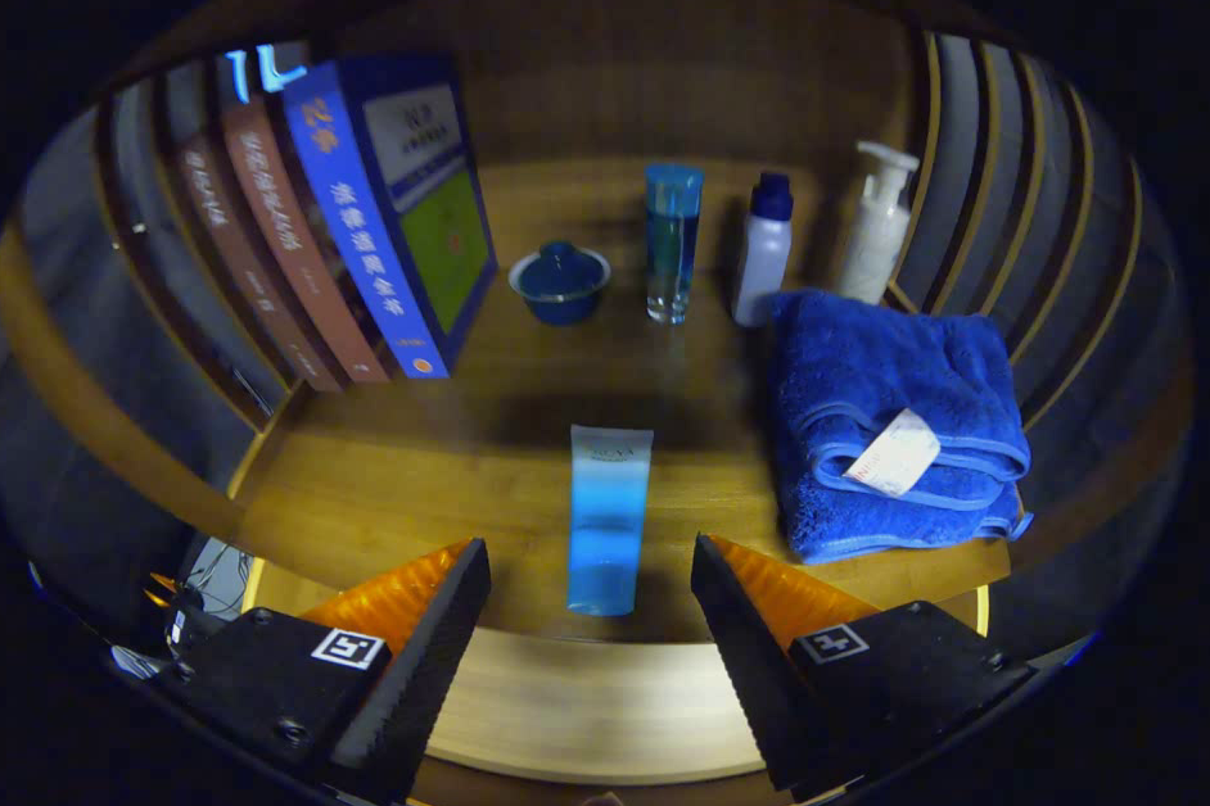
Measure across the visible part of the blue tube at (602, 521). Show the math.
Physical span ≈ 3.9 cm
Edge pixels: (570, 520), (642, 524)
Apparent span = √((642 − 570)² + (524 − 520)²) = 72 px
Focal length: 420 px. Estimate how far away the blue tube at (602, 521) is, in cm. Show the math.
Depth = focal length × physical span / apparent span = 420 × 3.9 / 72 = 22.8 cm
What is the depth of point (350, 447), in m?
0.272
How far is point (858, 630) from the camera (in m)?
0.062
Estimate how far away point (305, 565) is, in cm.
20.0
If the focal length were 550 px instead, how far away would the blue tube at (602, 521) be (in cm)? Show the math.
Depth = focal length × physical span / apparent span = 550 × 3.9 / 72 = 29.8 cm
